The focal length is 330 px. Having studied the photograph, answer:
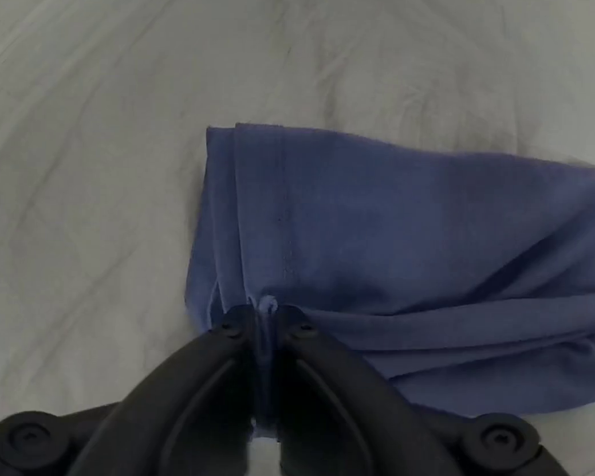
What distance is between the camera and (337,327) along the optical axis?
0.13 metres

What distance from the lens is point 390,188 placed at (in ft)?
0.47

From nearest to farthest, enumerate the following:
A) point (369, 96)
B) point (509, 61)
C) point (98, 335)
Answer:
1. point (98, 335)
2. point (369, 96)
3. point (509, 61)

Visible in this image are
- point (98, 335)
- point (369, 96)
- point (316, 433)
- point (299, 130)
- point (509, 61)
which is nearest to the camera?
point (316, 433)

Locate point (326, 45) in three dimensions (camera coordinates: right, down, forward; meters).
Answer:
(0.019, -0.110, 0.166)

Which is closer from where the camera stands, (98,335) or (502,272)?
(98,335)

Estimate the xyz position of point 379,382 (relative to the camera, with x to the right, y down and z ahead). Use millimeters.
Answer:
(19, 34, 72)

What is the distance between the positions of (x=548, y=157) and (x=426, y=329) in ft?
0.48

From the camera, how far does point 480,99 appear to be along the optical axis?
17.6cm

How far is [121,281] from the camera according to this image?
0.12 metres

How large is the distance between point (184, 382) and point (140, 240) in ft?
0.24

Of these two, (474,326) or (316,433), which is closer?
(316,433)

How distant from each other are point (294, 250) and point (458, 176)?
0.297 ft

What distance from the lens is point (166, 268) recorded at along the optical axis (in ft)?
0.41

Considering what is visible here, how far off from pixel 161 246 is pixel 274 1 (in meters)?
0.17

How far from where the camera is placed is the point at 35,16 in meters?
0.14

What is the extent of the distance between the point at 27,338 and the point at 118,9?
20.2cm

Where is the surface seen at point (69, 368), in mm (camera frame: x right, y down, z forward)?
(-90, 59, 107)

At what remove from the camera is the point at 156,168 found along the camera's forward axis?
0.13m

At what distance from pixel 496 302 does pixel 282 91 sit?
6.01 inches

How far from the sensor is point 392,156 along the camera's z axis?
0.14 m

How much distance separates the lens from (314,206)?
134 mm

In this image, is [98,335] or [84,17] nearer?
[98,335]
